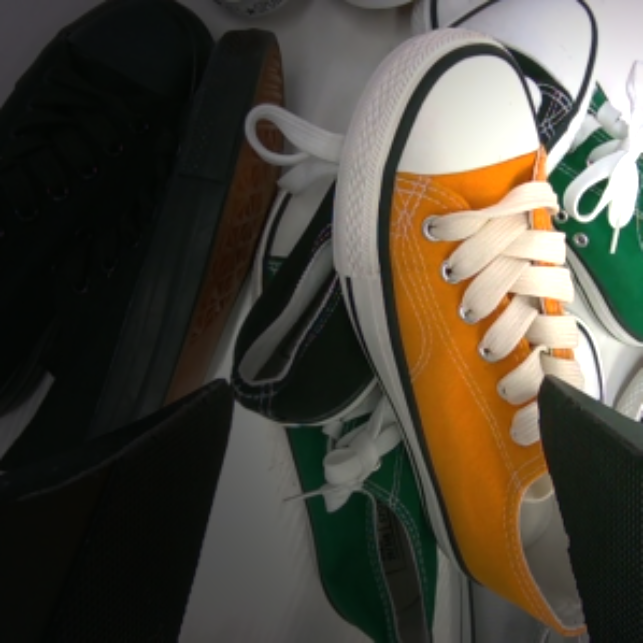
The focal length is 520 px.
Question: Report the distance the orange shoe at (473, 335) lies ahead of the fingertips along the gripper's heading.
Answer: Approximately 4cm

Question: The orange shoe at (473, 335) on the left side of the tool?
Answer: No

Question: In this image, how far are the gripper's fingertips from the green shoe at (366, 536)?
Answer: Approximately 15cm

